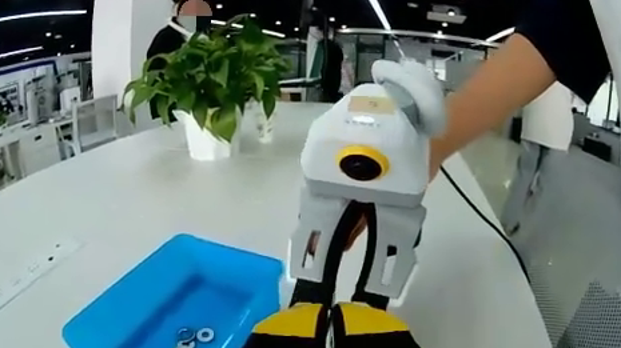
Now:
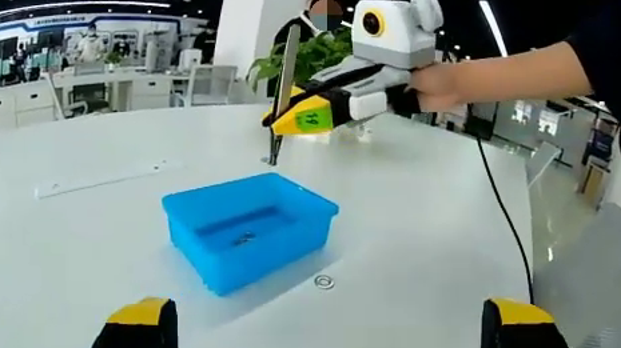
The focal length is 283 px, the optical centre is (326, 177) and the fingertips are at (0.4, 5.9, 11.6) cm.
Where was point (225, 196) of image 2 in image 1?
[132, 291]
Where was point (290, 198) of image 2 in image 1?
[214, 261]
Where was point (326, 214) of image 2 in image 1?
[271, 277]
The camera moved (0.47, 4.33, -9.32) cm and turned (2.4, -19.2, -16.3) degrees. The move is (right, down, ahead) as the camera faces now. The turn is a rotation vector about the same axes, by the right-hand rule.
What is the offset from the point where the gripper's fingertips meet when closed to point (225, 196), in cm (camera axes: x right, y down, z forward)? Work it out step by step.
Match in image 1: (132, 291)
Lens distortion: too large to triangulate
Estimated depth ≈ 32.9 cm
Right of the camera ≈ -12.5 cm
Down from the camera ≈ 2.4 cm
From the fingertips = (right, down, depth) − fingertips = (-12.5, 2.4, 32.9) − (0.4, 5.9, 11.6) = (-12.9, -3.5, 21.3) cm
Between the fingers? no
